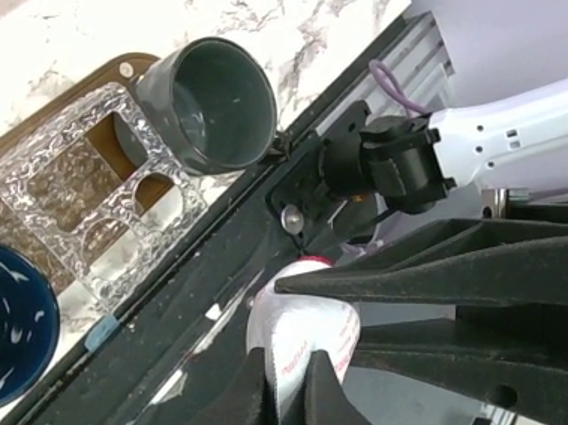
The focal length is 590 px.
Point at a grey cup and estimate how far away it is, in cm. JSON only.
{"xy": [209, 104], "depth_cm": 46.8}
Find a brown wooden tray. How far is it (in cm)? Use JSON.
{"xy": [122, 71], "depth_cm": 43.7}
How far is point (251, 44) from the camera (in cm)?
56.7
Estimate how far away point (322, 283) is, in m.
0.19
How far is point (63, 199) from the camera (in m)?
0.40
